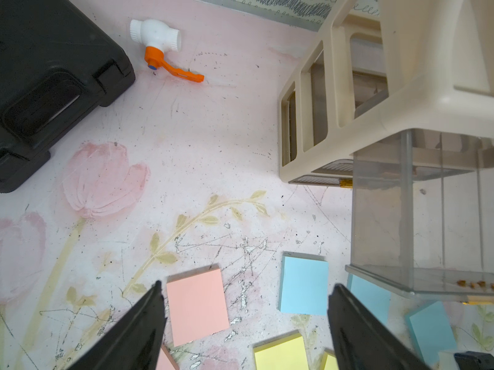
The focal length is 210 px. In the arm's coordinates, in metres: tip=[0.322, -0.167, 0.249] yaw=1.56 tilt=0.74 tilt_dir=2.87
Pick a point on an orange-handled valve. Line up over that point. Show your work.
Orange-handled valve: pixel (153, 54)
Spot straight below the gripper: (212, 252)
Gap right in the image ~ -0.102 m
Gap up in the image ~ 0.282 m
Image right, in the arm's axes = (cos(yaw), sin(yaw)) = (cos(1.56), sin(1.56)) = (0.011, 1.000)
Image up, in the arm's axes = (-sin(yaw), cos(yaw)) = (-1.000, 0.011)
Move = gap right * image right + gap up * image up = -0.102 * (0.011, 1.000) + 0.282 * (-1.000, 0.011) = (-0.283, -0.099) m
New position = tip + move = (0.322, -0.167) + (-0.283, -0.099) = (0.039, -0.266) m
Length of the move = sqrt((-0.283)**2 + (-0.099)**2) = 0.300 m
Lined up already (within 0.02 m)? 0.300 >= 0.02, so no
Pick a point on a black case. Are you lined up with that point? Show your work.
Black case: pixel (40, 67)
Spot straight below the gripper: (212, 252)
Gap right in the image ~ -0.217 m
Gap up in the image ~ 0.211 m
Image right, in the arm's axes = (cos(yaw), sin(yaw)) = (cos(1.56), sin(1.56)) = (0.011, 1.000)
Image up, in the arm's axes = (-sin(yaw), cos(yaw)) = (-1.000, 0.011)
Move = gap right * image right + gap up * image up = -0.217 * (0.011, 1.000) + 0.211 * (-1.000, 0.011) = (-0.213, -0.215) m
New position = tip + move = (0.322, -0.167) + (-0.213, -0.215) = (0.109, -0.382) m
Length of the move = sqrt((-0.213)**2 + (-0.215)**2) = 0.303 m
Lined up (within 0.02 m)? 0.303 >= 0.02, so no
